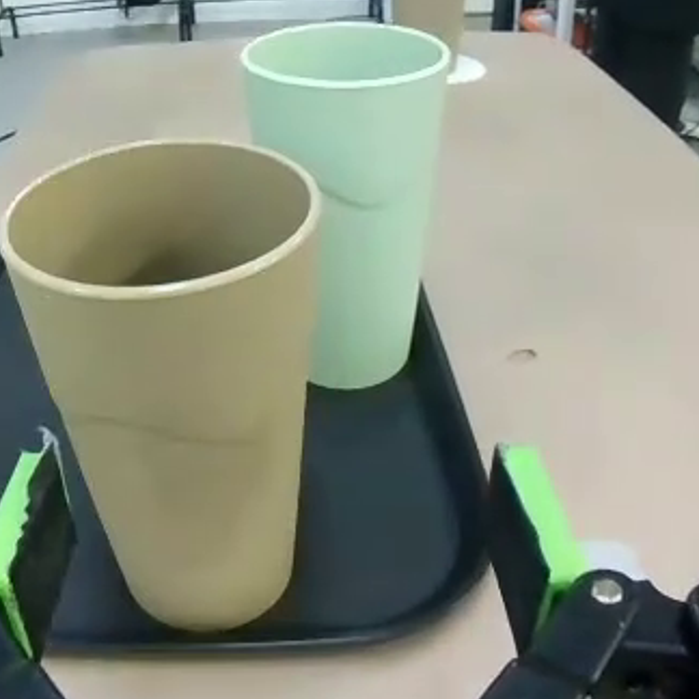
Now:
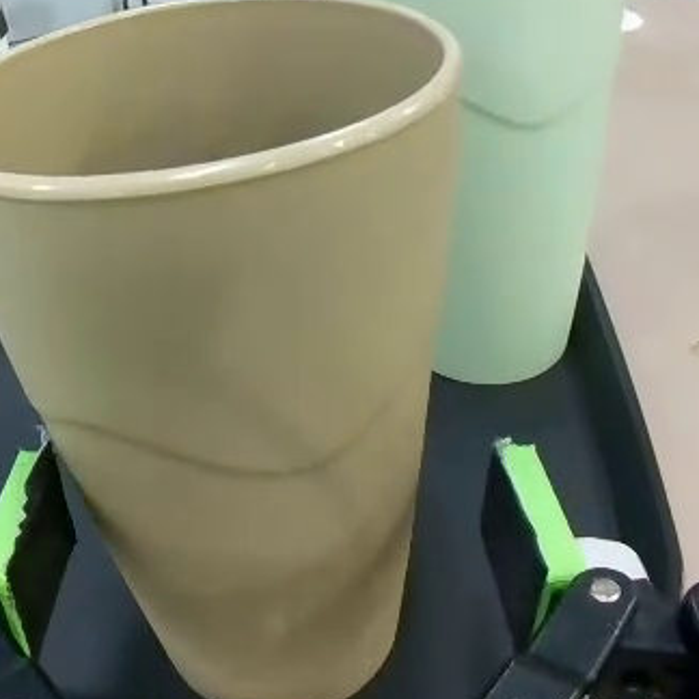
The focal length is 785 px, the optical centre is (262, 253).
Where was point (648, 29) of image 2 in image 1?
[491, 76]
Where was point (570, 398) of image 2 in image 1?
[412, 404]
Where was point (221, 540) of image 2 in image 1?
[186, 487]
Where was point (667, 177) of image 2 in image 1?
[495, 218]
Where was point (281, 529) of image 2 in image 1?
[222, 478]
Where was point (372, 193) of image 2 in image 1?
[273, 290]
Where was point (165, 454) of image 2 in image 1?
[158, 433]
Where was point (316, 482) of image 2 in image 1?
[242, 447]
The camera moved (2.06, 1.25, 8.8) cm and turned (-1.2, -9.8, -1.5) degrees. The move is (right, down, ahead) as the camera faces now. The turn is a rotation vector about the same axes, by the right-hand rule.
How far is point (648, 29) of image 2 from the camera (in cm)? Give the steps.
Same point in image 1: (491, 76)
Lens distortion: too large to triangulate
Depth ≈ 61.3 cm
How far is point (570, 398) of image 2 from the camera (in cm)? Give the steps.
Same point in image 1: (412, 404)
Lens distortion: too large to triangulate
Depth ≈ 26.0 cm
